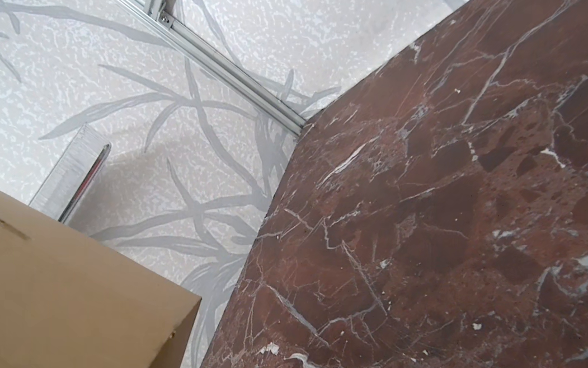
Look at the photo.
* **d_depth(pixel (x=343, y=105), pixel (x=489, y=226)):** 40.8 centimeters.
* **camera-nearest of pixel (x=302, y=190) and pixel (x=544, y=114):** Pixel (x=544, y=114).
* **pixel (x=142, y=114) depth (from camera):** 76.9 centimeters.
